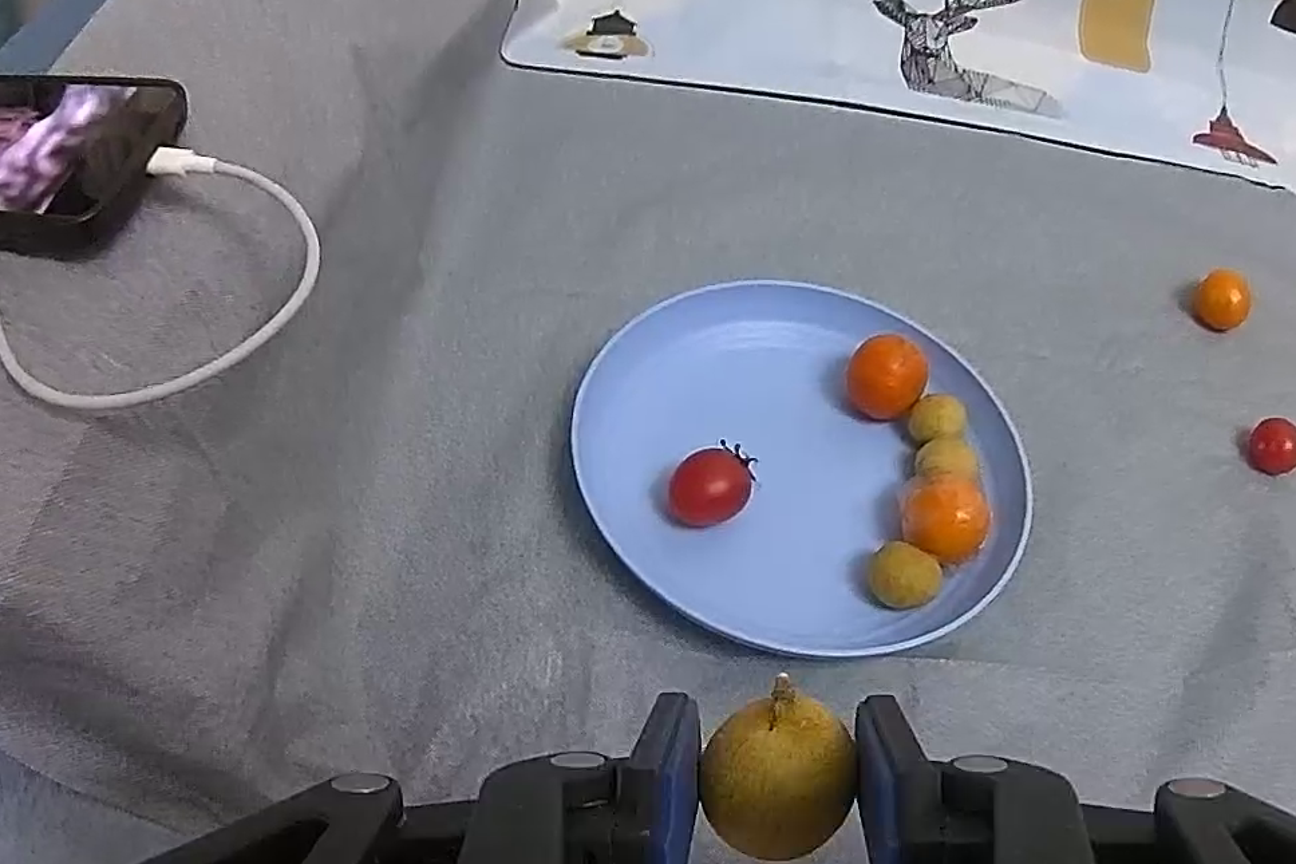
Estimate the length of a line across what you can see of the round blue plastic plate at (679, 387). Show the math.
Actual span ~ 19.6 cm
Edges: (568, 432), (1033, 509)
Apparent span = sqrt((1033 - 568)**2 + (509 - 432)**2) = 471 px
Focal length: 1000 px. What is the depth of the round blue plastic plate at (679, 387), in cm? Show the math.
Depth = focal length * actual span / apparent span = 1000 * 19.6 / 471 = 41.6 cm
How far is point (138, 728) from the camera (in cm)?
23.0
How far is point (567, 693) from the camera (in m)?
0.35
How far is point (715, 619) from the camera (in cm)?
37.8
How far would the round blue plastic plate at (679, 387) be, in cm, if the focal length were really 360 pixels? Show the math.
Depth = focal length * actual span / apparent span = 360 * 19.6 / 471 = 15.0 cm
